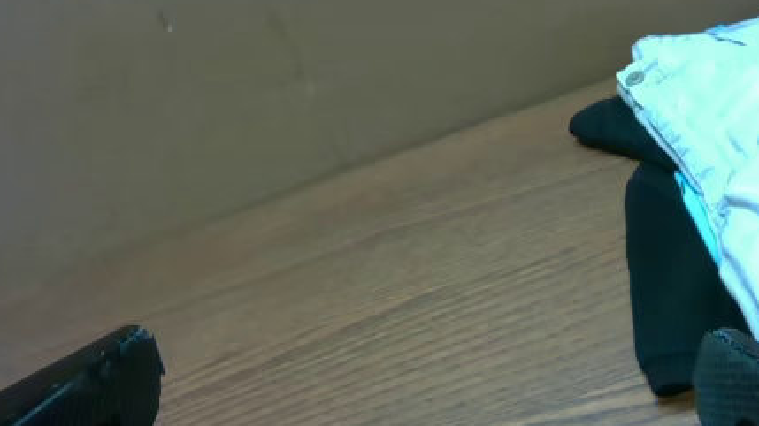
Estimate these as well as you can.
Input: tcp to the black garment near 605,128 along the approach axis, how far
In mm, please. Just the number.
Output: 383
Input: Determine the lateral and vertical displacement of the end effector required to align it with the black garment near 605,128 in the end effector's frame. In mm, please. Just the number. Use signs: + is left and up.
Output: -150, -115
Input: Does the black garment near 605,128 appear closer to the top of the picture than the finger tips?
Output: yes
